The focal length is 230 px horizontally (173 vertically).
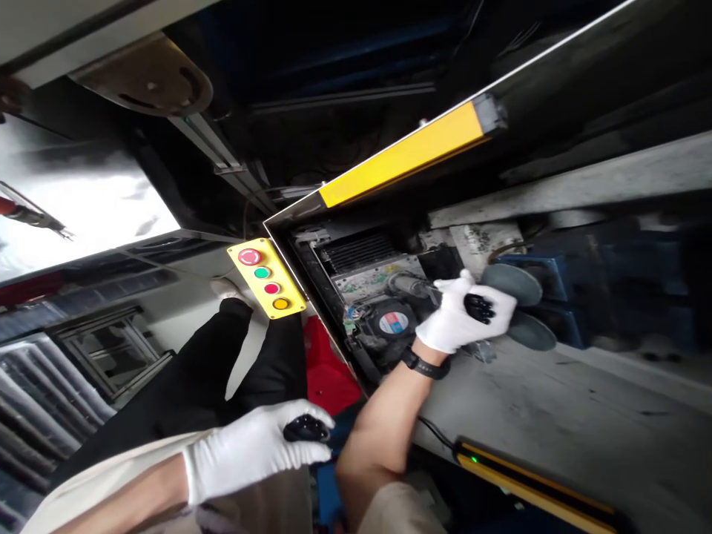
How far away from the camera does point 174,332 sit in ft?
3.636

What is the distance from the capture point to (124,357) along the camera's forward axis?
1099 millimetres

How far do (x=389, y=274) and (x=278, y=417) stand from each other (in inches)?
14.44

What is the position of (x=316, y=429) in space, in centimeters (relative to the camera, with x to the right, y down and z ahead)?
(-4.6, 25.1, 26.4)

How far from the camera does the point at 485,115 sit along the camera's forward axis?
0.521 feet

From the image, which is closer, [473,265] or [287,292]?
[287,292]

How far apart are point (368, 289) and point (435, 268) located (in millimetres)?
222

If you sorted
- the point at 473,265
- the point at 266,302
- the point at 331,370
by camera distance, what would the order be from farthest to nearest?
the point at 331,370 → the point at 473,265 → the point at 266,302

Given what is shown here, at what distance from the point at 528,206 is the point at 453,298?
23.4 centimetres

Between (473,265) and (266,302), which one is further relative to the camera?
(473,265)

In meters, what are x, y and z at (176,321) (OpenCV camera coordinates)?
(-0.935, 0.376, 1.103)

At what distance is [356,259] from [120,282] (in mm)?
944

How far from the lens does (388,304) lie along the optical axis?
1.377 feet

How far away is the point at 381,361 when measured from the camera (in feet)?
2.074

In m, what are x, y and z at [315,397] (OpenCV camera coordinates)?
(-0.154, 0.648, 0.854)

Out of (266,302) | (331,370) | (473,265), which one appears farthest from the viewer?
(331,370)

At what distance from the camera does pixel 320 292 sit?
1.740ft

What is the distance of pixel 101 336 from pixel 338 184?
1708mm

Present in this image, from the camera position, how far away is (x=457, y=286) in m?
0.306

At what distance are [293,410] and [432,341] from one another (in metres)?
0.208

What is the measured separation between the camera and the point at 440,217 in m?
0.581

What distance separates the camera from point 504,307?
0.292 metres
